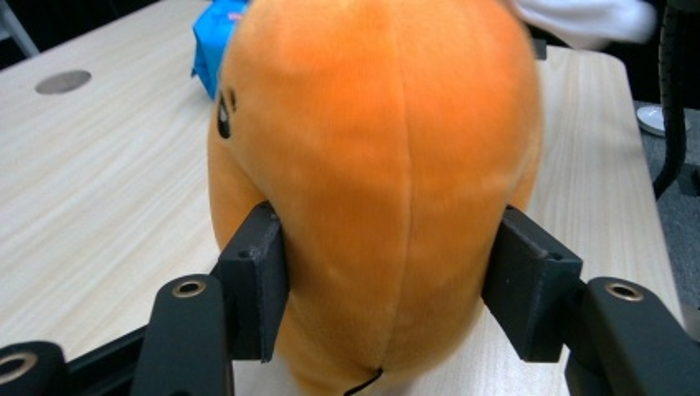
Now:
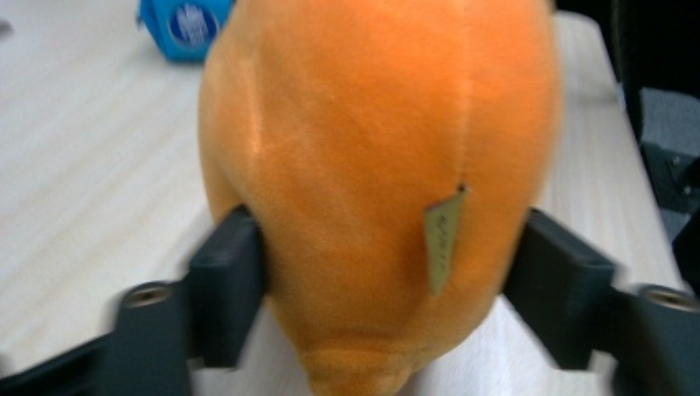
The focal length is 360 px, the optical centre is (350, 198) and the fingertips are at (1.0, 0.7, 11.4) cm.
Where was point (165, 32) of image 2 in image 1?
[214, 79]
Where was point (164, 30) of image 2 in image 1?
[213, 78]
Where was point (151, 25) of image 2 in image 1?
[201, 73]
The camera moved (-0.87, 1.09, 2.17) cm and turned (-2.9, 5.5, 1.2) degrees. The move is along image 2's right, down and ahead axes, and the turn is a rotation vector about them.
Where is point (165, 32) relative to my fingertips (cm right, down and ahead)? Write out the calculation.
In image 1: (214, 79)
Lens distortion: small, but the point shifts too little to triangulate reliably
Depth ≈ 25.4 cm
Right of the camera ≈ -13.1 cm
Down from the camera ≈ -11.9 cm
Offset = (right, down, depth) - fingertips = (-13.1, -11.9, 25.4) - (1.0, 0.7, 11.4) = (-14.1, -12.6, 14.0) cm
Would the fingertips close on that exact spot? no
